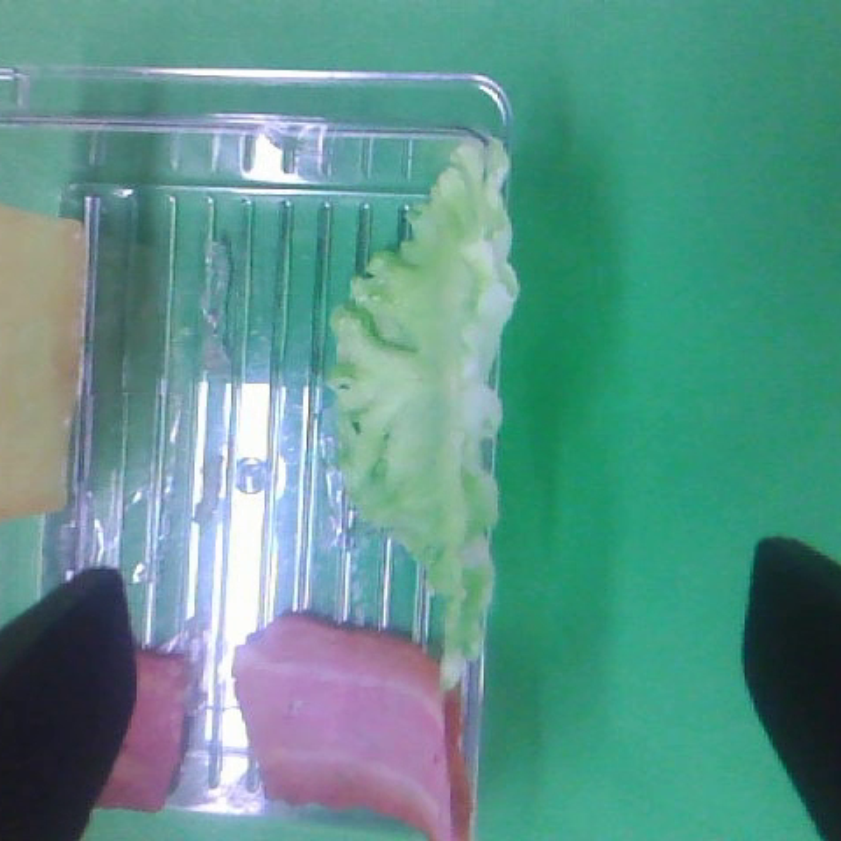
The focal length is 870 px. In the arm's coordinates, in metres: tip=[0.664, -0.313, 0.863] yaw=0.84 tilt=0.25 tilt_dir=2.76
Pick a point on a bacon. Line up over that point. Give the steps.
Bacon: at (354, 727)
Going straight down, the gripper lands at: (445, 473)
Gap right in the image ≈ -0.025 m
Gap up in the image ≈ -0.076 m
Image right, in the arm's axes = (cos(yaw), sin(yaw)) = (cos(0.84), sin(0.84)) = (0.667, 0.745)
Image up, in the arm's axes = (-sin(yaw), cos(yaw)) = (-0.745, 0.667)
Move = gap right * image right + gap up * image up = -0.025 * (0.667, 0.745) + (-0.076) * (-0.745, 0.667) = (0.040, -0.069) m
New position = tip + move = (0.664, -0.313) + (0.040, -0.069) = (0.704, -0.382) m
Distance to move = sqrt(0.040^2 + (-0.069)^2) = 0.080 m
Lined up before moving (within 0.02 m)? 0.080 >= 0.02, so no
